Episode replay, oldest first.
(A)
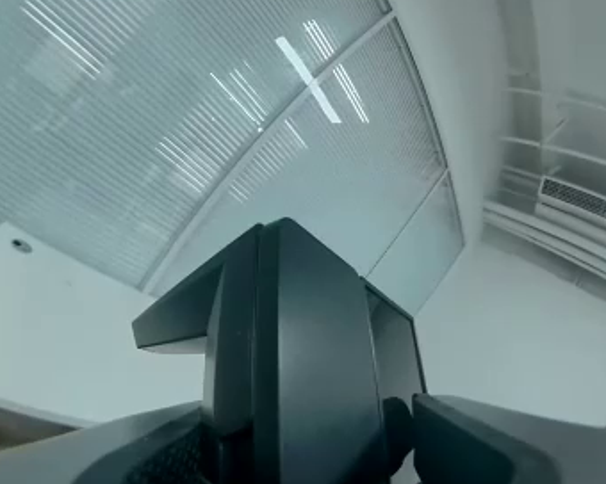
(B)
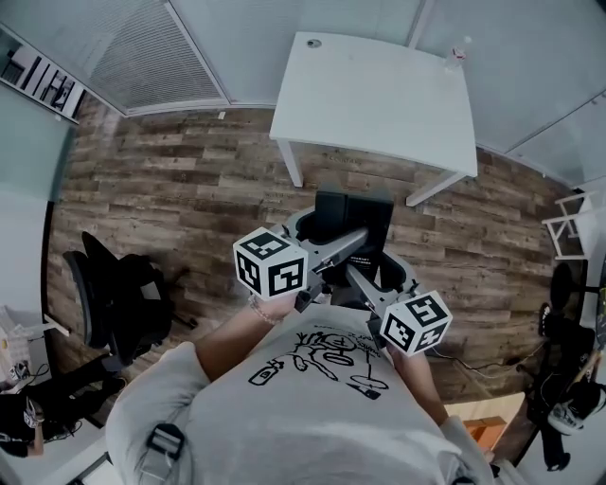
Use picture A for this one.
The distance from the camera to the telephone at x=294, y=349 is 8.8 cm.
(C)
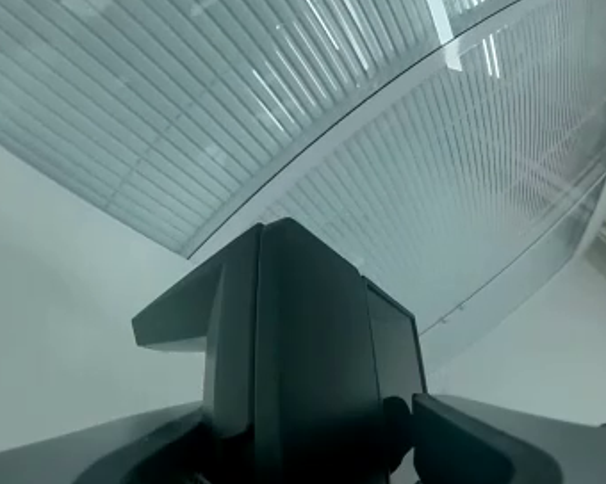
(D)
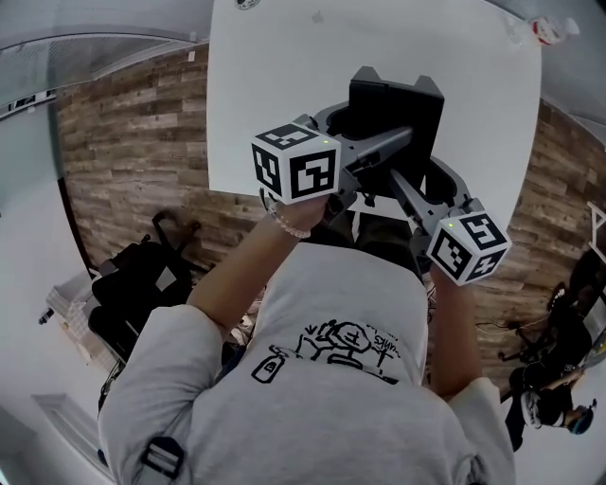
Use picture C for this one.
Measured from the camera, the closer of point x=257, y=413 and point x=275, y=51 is point x=257, y=413.
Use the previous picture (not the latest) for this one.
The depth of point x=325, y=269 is 11.3 cm.
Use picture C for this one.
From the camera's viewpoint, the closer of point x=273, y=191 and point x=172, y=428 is point x=172, y=428.
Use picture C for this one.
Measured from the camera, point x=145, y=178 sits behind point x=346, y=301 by 24.6 cm.
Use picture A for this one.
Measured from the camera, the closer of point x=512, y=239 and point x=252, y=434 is point x=252, y=434.
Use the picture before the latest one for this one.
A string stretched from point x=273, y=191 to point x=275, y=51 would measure 20.0 cm.
